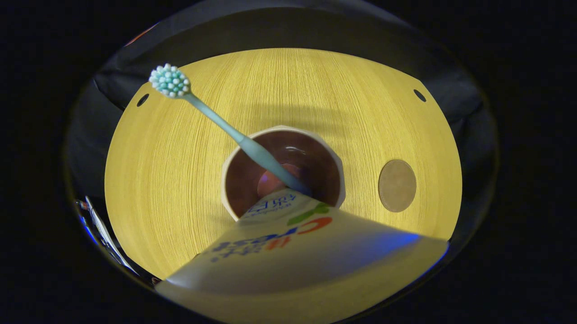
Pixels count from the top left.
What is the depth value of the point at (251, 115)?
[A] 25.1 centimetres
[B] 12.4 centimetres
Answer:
[A] 25.1 centimetres
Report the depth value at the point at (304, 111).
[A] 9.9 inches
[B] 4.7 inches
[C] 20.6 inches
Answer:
[A] 9.9 inches
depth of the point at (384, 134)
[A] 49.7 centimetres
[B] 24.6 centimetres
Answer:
[B] 24.6 centimetres
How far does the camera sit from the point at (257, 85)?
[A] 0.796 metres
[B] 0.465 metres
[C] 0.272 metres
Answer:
[C] 0.272 metres
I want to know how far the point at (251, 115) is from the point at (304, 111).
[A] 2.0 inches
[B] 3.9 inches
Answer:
[B] 3.9 inches
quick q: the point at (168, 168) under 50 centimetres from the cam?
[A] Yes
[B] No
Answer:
[A] Yes
